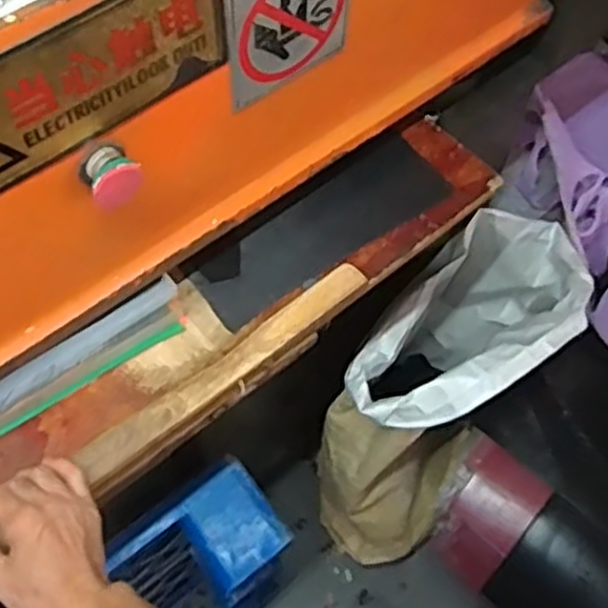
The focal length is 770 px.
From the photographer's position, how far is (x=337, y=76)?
2.430 feet

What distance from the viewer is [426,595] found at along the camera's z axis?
1521 mm

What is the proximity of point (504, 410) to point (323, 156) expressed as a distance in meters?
0.638

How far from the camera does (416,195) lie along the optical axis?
2.779 ft

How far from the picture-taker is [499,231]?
124.8 centimetres

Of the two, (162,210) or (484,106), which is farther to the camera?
(484,106)

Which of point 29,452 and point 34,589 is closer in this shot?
point 34,589

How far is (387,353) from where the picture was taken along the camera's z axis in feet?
3.597

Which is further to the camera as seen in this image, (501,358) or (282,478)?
(282,478)

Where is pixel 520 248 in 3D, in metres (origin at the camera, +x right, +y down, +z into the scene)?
(0.345, -0.091, 1.270)

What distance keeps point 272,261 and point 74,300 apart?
22.3cm

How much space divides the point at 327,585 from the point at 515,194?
0.817 m

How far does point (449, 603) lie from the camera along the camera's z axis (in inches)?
60.17

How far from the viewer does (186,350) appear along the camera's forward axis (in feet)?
2.504

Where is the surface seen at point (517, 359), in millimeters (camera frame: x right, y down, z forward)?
(271, 68, 1027)

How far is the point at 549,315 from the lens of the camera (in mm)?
1096

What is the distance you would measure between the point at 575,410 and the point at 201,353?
730 millimetres

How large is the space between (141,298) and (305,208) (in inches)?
8.32

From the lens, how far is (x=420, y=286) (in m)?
1.171

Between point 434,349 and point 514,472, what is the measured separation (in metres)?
0.359

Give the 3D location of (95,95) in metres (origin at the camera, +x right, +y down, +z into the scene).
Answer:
(-0.146, -0.146, 0.520)

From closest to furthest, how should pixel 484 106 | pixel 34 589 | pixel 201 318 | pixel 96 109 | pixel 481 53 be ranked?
pixel 96 109
pixel 34 589
pixel 201 318
pixel 481 53
pixel 484 106

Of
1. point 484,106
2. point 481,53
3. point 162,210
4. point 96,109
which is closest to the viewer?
point 96,109
